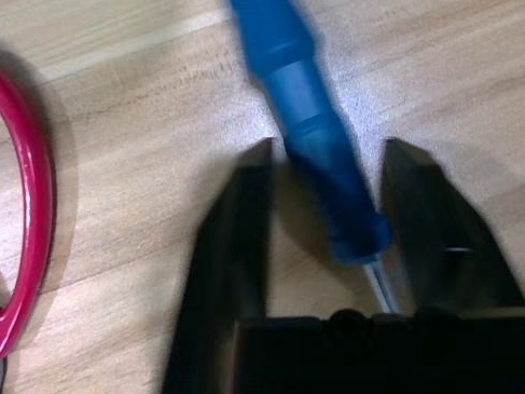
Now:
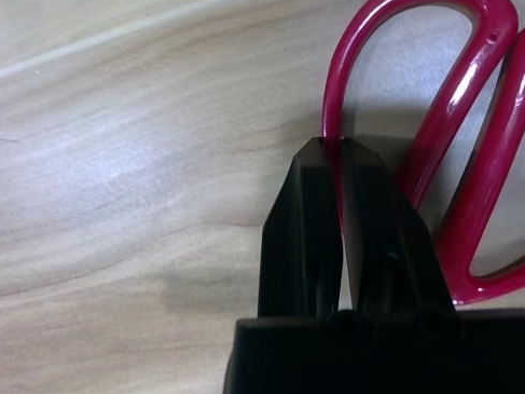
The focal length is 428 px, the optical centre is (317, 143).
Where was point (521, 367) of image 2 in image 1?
on the gripper
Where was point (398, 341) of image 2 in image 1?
on the gripper
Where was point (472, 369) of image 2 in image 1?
on the gripper
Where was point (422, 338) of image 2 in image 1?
on the gripper
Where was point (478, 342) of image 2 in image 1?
on the gripper
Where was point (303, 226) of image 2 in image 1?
on the gripper
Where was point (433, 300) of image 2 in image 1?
on the gripper
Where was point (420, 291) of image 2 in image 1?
on the gripper
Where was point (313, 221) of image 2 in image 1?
on the gripper
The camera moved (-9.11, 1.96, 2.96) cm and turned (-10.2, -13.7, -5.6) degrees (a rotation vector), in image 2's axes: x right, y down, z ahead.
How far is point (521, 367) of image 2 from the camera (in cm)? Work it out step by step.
In image 1: it moves with the camera, so can't triangulate
Estimated depth ≈ 5.8 cm
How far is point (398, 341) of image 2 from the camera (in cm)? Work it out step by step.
In image 1: it moves with the camera, so can't triangulate
Estimated depth ≈ 6.1 cm
